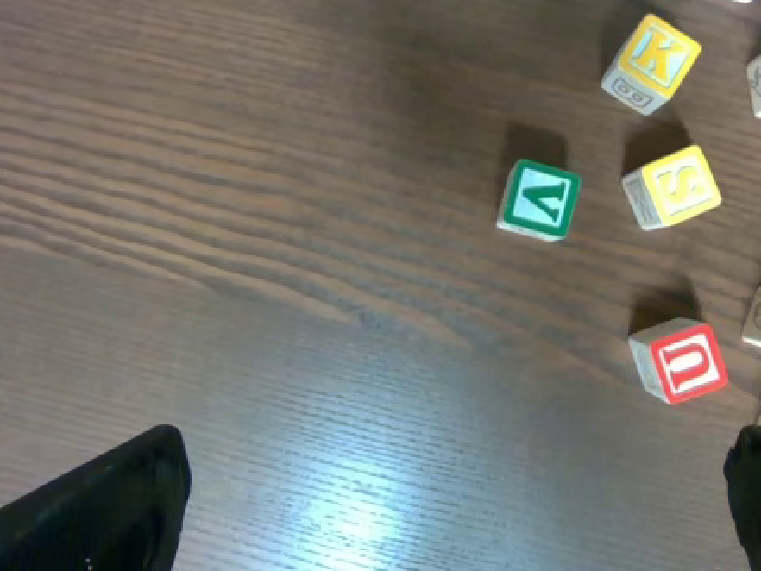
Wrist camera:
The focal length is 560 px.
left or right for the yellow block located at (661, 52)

right

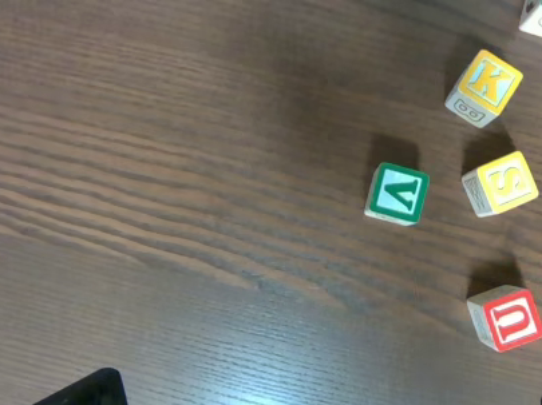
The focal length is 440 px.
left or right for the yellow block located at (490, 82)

right

